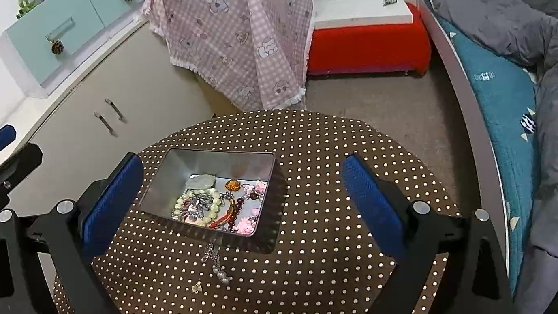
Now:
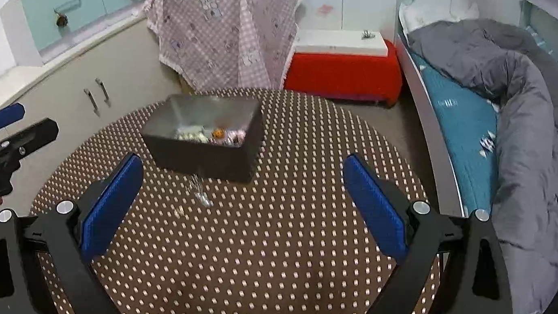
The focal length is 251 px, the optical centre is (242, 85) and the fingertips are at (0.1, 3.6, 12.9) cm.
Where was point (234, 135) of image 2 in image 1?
[251, 189]
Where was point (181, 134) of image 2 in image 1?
[190, 189]
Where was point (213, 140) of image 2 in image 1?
[228, 192]
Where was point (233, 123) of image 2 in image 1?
[249, 173]
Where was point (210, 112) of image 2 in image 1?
[221, 162]
